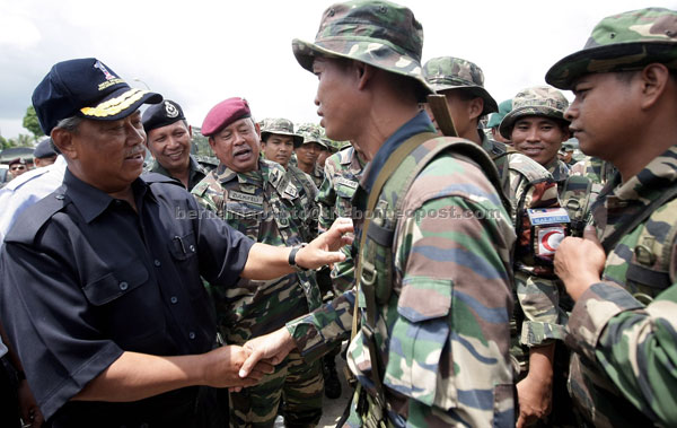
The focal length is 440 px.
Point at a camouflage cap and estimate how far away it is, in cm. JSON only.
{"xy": [458, 78], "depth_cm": 157.8}
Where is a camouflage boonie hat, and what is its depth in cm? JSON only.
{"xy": [535, 106], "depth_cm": 174.0}
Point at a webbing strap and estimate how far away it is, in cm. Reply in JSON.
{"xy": [372, 204], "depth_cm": 92.1}
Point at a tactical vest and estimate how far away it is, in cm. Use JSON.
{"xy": [385, 236], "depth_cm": 85.0}
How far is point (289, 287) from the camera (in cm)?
182.7
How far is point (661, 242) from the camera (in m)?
0.888
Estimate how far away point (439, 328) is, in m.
0.760
